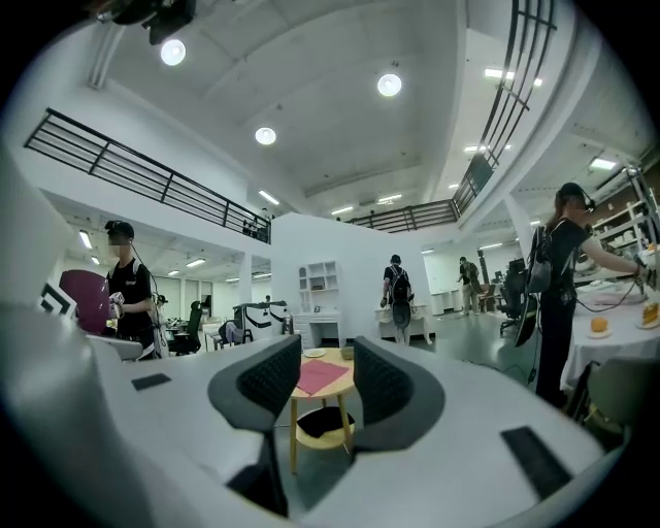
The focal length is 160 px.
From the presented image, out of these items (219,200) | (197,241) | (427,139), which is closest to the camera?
(197,241)

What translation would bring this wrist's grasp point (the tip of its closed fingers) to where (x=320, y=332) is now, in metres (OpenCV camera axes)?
(-0.192, 1.648, 3.333)

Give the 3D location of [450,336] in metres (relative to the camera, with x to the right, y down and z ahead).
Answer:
(2.464, 1.554, 2.482)

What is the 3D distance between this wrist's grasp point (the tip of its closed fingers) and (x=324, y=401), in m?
1.248

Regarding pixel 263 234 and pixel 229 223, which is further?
pixel 263 234

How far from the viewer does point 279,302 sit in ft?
12.075

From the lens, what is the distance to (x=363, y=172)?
551.8 cm

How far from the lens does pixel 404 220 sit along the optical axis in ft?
15.844

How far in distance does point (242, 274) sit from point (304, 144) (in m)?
4.221

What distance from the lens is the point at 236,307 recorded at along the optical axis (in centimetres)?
292.3

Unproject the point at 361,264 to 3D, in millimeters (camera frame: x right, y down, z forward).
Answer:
(743, 97, 3463)

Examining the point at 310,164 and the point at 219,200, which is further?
the point at 310,164

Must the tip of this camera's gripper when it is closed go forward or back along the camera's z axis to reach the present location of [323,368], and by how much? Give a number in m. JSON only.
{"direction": "forward", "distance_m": 0.655}

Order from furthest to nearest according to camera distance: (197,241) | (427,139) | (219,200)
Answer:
(427,139)
(219,200)
(197,241)

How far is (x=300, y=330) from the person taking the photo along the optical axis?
3124 mm

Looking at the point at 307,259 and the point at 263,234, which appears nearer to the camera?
the point at 307,259

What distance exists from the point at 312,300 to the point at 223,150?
4.523m

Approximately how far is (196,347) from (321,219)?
12.743 feet

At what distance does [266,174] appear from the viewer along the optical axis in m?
4.577

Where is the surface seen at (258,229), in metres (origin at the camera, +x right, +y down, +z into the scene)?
(-2.139, -0.937, 4.435)

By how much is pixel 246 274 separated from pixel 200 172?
110.51 inches

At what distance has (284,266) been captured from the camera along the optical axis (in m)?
4.146

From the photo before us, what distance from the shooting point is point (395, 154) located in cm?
455.0

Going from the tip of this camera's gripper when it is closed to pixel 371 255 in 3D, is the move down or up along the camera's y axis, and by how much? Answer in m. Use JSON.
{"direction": "up", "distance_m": 0.166}

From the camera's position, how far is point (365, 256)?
3477mm

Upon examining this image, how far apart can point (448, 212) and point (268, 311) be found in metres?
6.158

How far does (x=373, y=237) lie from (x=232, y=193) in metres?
3.973
